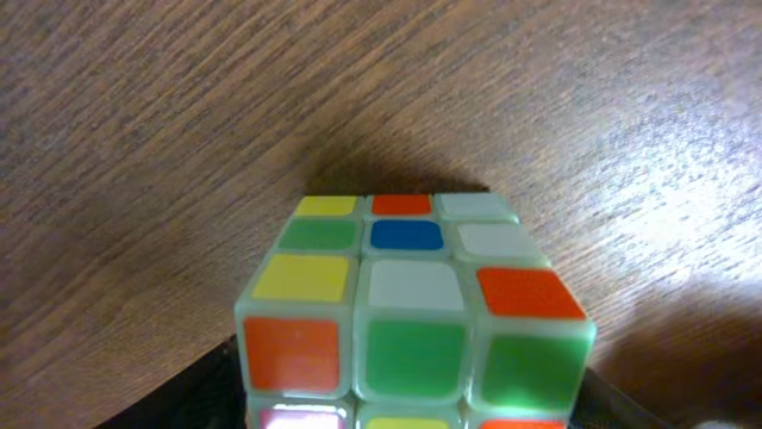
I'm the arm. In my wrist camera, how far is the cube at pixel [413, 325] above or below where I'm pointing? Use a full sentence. In the wrist view, the vertical jog that puts the tool tip in line with the cube at pixel [413, 325] is 2.8 cm up.
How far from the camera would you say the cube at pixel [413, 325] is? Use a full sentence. The distance from the camera to the cube at pixel [413, 325] comes out to 6.3 cm.
